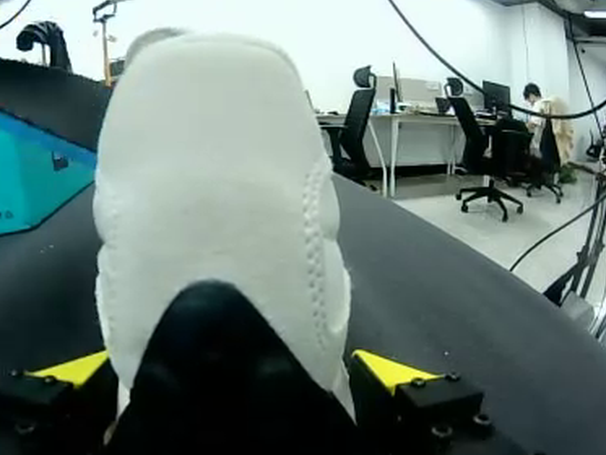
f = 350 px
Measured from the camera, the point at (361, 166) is 2.38 m away.
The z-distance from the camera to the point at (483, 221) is 2.50 m.
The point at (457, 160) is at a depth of 3.68 m.
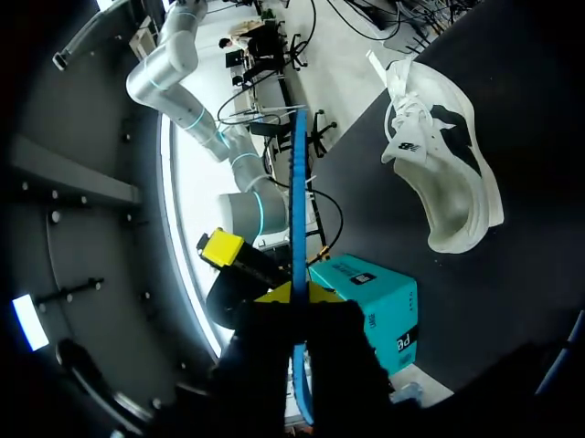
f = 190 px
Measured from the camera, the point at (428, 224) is 0.30 m away.
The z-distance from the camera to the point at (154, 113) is 2.50 m.
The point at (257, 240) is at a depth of 3.09 m.
